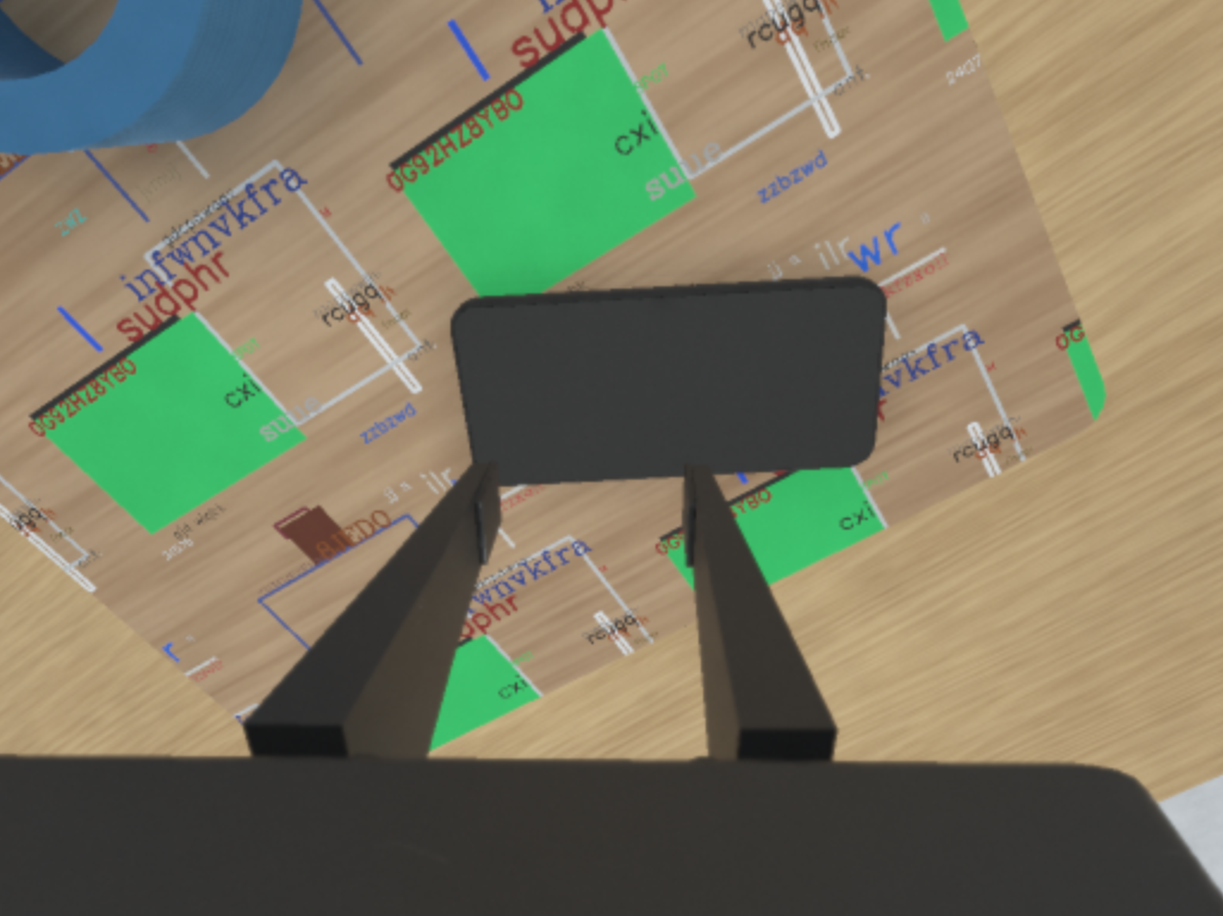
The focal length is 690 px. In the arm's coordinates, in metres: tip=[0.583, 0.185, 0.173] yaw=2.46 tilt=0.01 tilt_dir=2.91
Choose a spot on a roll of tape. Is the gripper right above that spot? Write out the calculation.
Roll of tape: at (165, 29)
Going straight down, the gripper lands at: (606, 353)
Gap right in the image ≈ -0.097 m
Gap up in the image ≈ 0.091 m
Image right, in the arm's axes = (cos(yaw), sin(yaw)) = (cos(2.46), sin(2.46)) = (-0.777, 0.630)
Image up, in the arm's axes = (-sin(yaw), cos(yaw)) = (-0.630, -0.777)
Move = gap right · image right + gap up · image up = -0.097 · (-0.777, 0.630) + 0.091 · (-0.630, -0.777) = (0.018, -0.132) m
New position = tip + move = (0.583, 0.185) + (0.018, -0.132) = (0.601, 0.053) m
Distance to move = √(0.018² + (-0.132)²) = 0.133 m
Lined up (within 0.02 m)? 0.133 ≥ 0.02, so no
